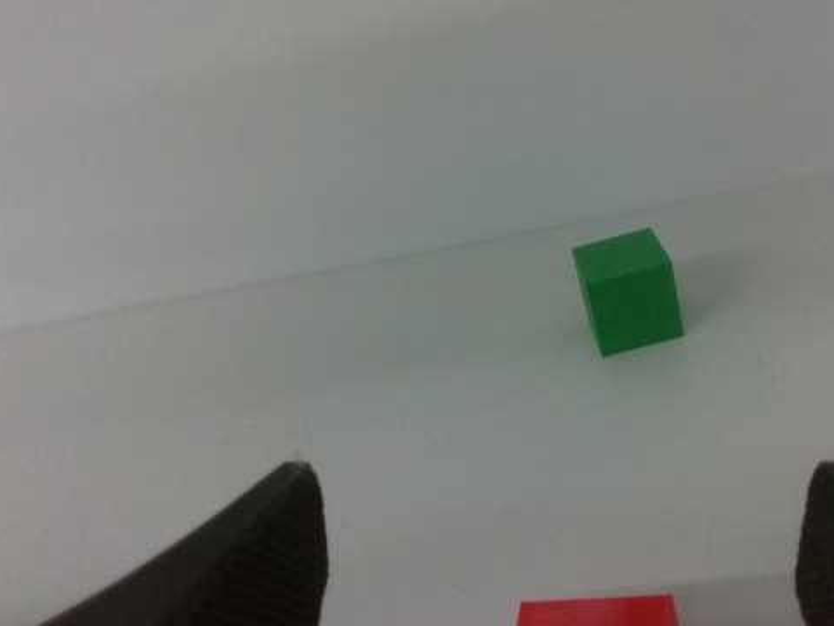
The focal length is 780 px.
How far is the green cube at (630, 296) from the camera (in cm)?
45.2
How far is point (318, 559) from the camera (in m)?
0.112
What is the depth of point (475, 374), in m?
0.475
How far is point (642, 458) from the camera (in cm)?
37.6
